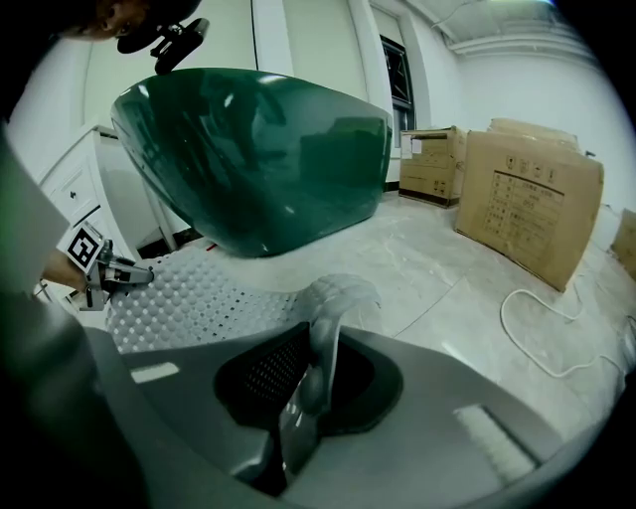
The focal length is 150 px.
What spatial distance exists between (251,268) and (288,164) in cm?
36.3

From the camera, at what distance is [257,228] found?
45.4cm

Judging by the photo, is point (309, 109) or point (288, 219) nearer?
point (309, 109)

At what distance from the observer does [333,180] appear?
0.499 m

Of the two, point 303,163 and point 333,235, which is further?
point 333,235

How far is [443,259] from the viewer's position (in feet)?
1.316

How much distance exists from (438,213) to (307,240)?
31.07 inches

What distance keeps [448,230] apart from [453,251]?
0.618ft

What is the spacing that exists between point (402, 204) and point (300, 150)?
830 millimetres

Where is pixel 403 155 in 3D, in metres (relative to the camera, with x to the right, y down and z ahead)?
(0.646, -0.684, 0.921)

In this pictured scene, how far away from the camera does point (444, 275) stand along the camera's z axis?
346mm

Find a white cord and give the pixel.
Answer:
(503, 318)

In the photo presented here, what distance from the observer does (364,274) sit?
0.409 metres

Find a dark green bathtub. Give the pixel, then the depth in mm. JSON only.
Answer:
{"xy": [259, 149], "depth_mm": 321}

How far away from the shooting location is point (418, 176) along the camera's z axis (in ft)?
2.903

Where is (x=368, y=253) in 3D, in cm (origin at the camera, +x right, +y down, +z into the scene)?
(17.5, 1.8, 49.8)

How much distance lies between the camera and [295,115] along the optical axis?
1.040 feet

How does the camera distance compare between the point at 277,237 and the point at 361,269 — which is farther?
the point at 277,237

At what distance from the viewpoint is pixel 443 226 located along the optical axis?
23.17 inches
